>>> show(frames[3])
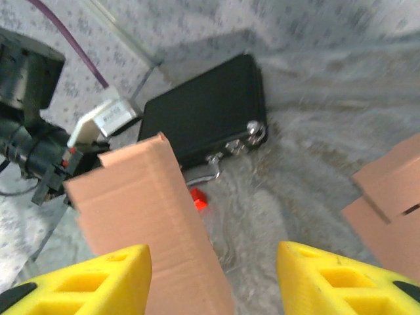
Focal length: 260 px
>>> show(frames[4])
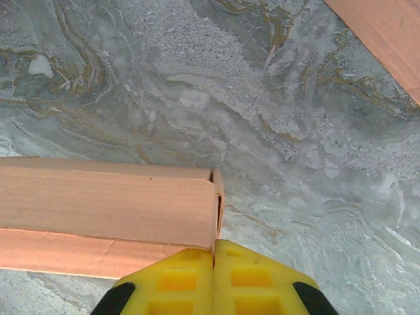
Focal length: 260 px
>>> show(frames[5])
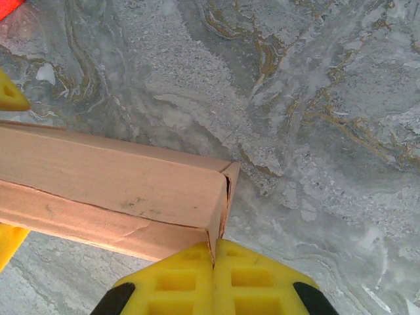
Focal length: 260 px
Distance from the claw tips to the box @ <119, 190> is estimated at 42 mm.
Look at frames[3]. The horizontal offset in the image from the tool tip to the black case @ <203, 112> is 13 mm left.
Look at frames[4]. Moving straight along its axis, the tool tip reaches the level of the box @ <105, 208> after 13 mm.
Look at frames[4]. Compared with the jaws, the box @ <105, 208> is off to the left.
